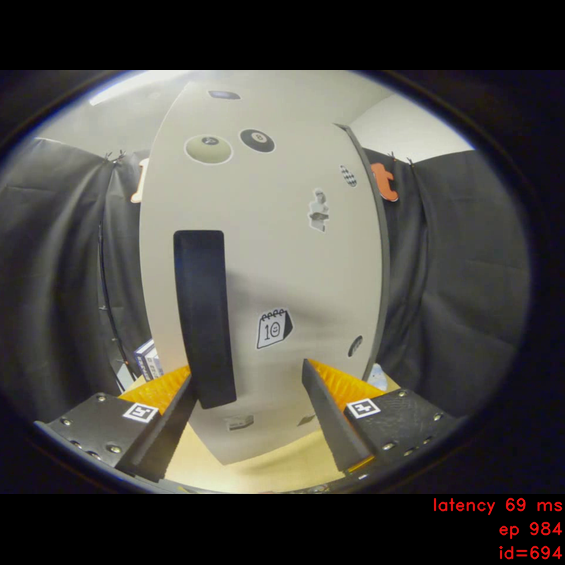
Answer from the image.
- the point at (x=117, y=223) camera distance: 0.608 m
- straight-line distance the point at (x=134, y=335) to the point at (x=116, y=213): 0.689 m
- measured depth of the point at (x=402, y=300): 0.890 m
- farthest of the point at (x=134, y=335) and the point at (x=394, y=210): the point at (x=394, y=210)
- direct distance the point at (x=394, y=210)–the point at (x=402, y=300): 0.534 m
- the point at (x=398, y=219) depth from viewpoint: 0.826 m
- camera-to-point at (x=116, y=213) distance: 0.598 m
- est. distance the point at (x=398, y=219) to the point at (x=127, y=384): 1.758 m
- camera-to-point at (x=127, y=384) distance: 0.638 m
